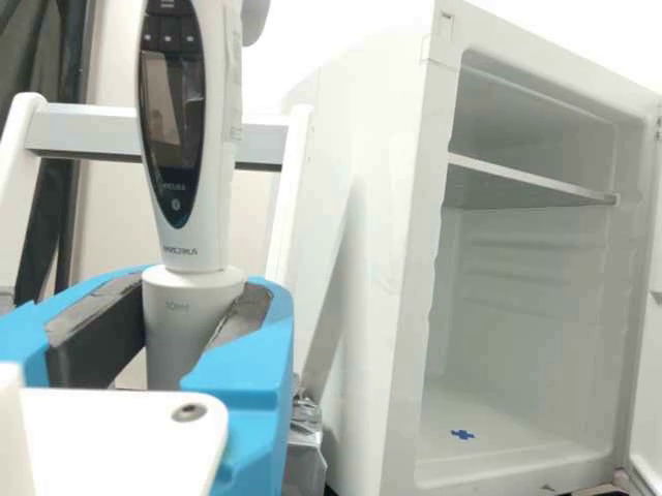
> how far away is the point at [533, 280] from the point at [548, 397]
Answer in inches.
5.7 in
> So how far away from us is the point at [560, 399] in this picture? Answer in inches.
21.2 in
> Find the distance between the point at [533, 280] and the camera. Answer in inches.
23.2 in
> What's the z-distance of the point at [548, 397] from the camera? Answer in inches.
21.8 in
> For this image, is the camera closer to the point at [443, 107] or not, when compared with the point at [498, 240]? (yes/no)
Yes
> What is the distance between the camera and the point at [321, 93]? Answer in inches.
20.7 in
